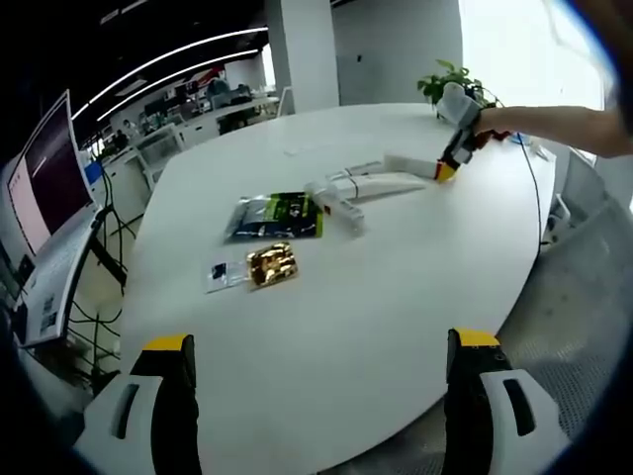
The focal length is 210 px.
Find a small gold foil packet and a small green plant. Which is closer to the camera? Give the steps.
Small gold foil packet: pixel (271, 264), depth ≈ 26.5 cm
Small green plant: pixel (431, 84), depth ≈ 71.8 cm
Comparison: 26.5 < 71.8
Closer to the camera: small gold foil packet
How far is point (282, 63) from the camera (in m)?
2.09
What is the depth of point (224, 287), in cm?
24.6
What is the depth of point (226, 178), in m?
0.48
